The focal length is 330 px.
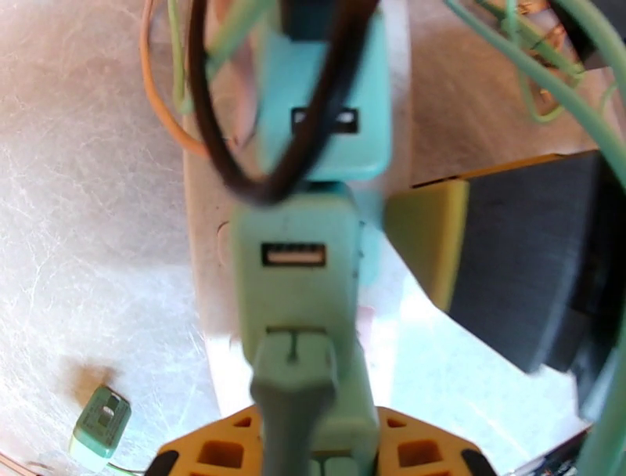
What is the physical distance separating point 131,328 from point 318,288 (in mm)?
129

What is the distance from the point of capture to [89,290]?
0.137m

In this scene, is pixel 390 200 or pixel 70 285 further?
pixel 70 285

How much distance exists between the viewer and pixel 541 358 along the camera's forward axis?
0.218ft

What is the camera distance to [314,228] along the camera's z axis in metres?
0.060

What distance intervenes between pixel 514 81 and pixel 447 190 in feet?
0.375

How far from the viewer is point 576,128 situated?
137 mm

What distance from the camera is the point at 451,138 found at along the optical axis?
134 mm

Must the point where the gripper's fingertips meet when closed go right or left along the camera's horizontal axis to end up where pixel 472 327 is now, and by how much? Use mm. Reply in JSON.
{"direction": "right", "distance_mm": 38}

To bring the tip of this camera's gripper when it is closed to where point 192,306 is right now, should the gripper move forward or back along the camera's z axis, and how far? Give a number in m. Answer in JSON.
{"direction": "forward", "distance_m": 0.055}

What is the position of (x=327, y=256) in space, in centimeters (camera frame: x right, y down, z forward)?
(0.2, 0.1, 6.2)

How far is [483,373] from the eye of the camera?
17.7 cm

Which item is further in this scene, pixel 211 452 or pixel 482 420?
pixel 482 420

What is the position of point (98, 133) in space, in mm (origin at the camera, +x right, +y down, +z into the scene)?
(-99, -53, 117)

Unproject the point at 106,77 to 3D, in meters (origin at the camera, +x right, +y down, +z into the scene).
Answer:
(-0.095, -0.079, 0.110)

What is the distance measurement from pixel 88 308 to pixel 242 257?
0.442ft

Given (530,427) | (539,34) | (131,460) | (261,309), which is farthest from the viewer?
(530,427)

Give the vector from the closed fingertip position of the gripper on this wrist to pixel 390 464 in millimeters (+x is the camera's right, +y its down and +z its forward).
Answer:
(14, -2, -31)

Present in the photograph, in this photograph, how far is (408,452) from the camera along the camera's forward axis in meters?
0.069

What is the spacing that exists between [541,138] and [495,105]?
37 millimetres

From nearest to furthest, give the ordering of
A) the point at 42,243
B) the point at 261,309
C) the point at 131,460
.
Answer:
the point at 261,309 → the point at 42,243 → the point at 131,460

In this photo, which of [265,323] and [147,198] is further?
[147,198]

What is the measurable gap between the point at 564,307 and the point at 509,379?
0.521 ft

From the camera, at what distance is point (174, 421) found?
165 millimetres

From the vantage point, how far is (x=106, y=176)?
123mm

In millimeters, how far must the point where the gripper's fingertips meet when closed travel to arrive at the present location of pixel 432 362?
101

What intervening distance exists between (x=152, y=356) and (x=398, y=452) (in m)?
0.135
